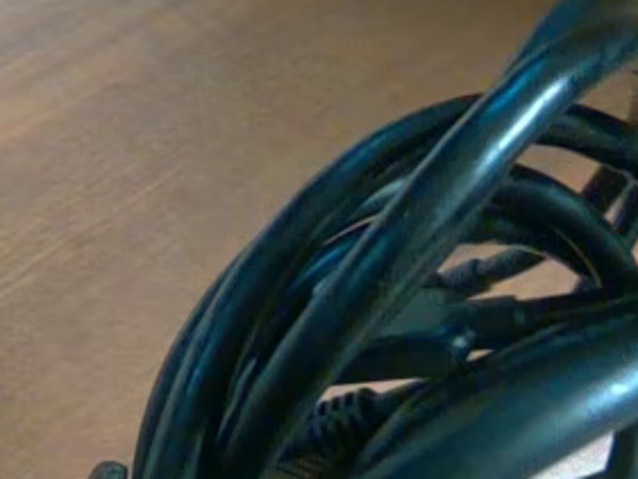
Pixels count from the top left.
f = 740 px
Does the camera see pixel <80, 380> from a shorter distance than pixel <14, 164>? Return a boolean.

True

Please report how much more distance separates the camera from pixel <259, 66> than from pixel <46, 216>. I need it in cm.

~12.7cm.

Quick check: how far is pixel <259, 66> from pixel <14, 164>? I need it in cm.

~21.3cm.

